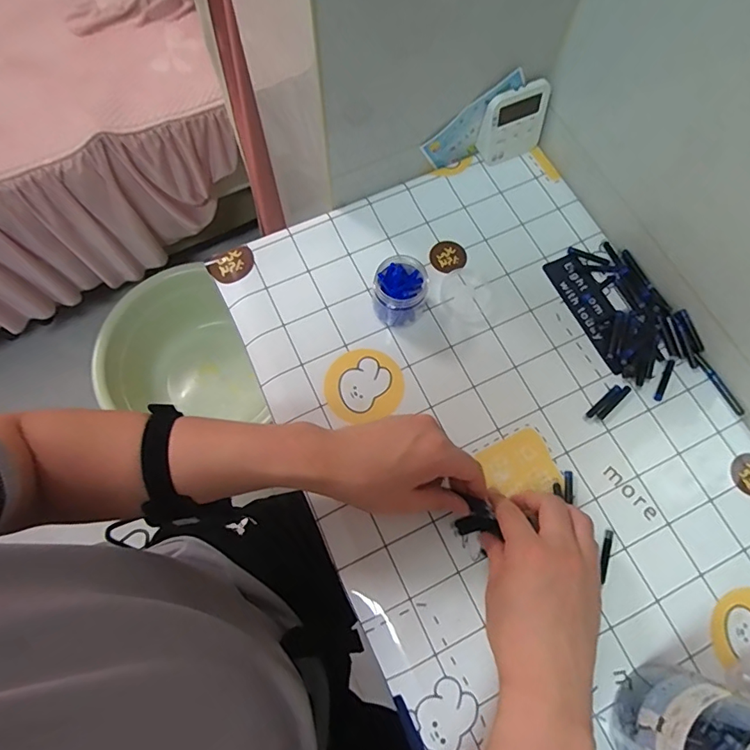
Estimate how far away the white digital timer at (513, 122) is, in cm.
54.6
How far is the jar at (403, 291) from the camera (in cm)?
48.7
